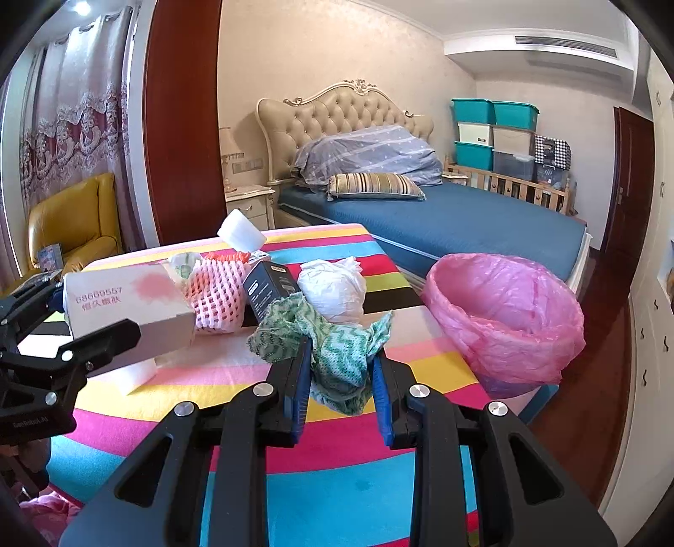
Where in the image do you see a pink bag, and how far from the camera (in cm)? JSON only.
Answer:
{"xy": [506, 316], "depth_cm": 39.4}

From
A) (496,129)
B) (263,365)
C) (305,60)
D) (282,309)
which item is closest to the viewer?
(282,309)

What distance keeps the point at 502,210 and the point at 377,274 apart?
136.8 cm

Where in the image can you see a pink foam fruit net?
(219, 299)

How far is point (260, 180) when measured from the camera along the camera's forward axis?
197.5 centimetres

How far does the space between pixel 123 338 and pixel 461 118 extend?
3.817 meters

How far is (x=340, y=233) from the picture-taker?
21.54 inches

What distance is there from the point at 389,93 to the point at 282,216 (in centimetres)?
184.2

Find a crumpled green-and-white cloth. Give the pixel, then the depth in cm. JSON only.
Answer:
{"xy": [337, 354], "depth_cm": 10.5}

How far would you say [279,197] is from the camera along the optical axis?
2.017m

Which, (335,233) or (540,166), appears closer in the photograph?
(335,233)

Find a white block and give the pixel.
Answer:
(240, 232)

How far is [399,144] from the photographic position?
185.6 centimetres

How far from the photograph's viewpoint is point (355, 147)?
5.672 ft

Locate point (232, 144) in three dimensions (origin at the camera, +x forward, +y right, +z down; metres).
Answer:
(1.570, -0.763, -0.965)

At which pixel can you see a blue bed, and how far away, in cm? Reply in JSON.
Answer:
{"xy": [442, 219], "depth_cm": 107.7}

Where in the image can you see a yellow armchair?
(72, 223)

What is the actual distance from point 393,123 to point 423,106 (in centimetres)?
75.4

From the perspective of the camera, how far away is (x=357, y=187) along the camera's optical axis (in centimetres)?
138.7

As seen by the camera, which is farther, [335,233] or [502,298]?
[335,233]

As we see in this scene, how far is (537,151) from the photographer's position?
203.3cm

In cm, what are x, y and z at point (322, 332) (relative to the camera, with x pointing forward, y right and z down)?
(12.0, -0.8, 2.5)

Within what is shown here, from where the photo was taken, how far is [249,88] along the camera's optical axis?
158.7 centimetres
